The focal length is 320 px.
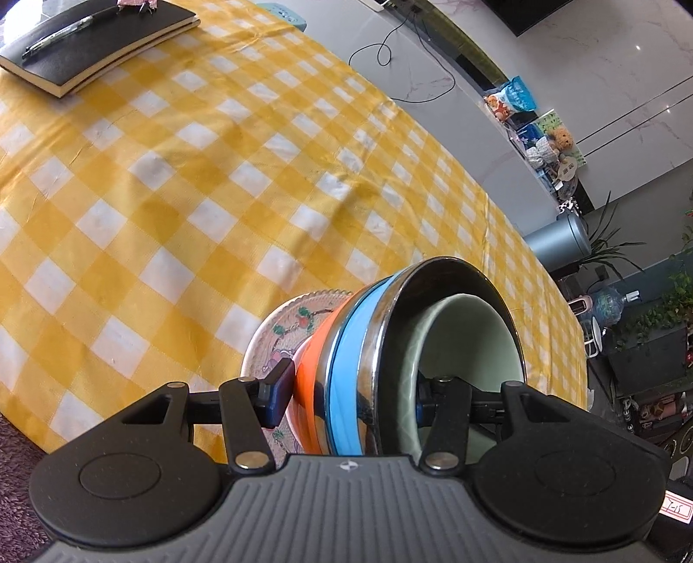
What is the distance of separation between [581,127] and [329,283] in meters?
1.824

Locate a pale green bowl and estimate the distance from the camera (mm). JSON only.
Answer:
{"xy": [468, 333], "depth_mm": 166}

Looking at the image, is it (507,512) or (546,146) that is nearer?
(507,512)

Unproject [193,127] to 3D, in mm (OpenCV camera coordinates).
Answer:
(-130, -137, 227)

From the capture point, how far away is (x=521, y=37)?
1.014 metres

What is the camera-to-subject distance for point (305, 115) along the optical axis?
12.34 inches

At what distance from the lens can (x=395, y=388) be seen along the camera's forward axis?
0.111 m

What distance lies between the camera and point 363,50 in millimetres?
1142

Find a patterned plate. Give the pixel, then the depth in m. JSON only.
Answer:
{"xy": [282, 320], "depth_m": 0.205}

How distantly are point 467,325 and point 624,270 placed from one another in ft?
8.385

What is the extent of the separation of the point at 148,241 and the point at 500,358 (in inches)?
8.90

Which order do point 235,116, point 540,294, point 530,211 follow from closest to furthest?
1. point 235,116
2. point 540,294
3. point 530,211

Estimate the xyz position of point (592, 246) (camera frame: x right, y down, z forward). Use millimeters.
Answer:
(1493, -265, 1544)

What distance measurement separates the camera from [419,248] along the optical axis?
0.346 metres

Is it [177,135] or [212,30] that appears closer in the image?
[177,135]

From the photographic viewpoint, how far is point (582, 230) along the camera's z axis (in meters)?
1.340

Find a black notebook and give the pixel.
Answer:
[95,39]

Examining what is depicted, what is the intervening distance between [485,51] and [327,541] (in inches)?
69.79

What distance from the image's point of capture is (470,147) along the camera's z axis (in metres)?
1.377

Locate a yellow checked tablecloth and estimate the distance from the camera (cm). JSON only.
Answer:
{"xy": [216, 173], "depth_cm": 22.7}

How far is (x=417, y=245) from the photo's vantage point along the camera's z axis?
1.130 ft
